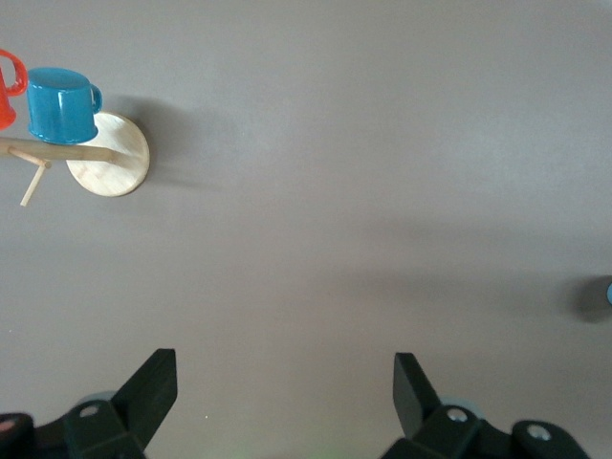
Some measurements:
### Do you know how wide the cup @ (64,102) is? No need to be exact. Don't use digits.
Nine centimetres

### I'd like the distance from the camera to the cup @ (64,102). No need to be exact. Don't use digits.
Forty-three centimetres

